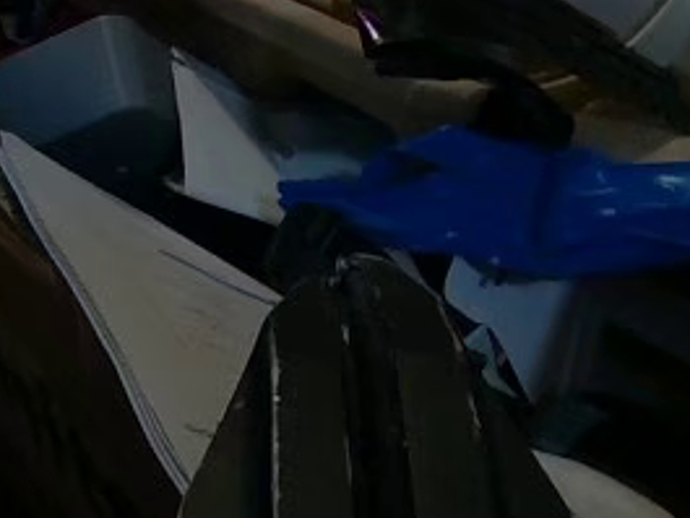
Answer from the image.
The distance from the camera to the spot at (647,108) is twenty-three centimetres.
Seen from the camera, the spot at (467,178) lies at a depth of twenty-one centimetres.
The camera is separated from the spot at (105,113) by twenty-five centimetres.
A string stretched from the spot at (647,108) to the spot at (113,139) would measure thirteen centimetres.
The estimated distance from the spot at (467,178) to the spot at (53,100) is eleven centimetres.
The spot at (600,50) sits twenty-two centimetres from the camera.
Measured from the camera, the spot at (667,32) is twenty-three centimetres away.
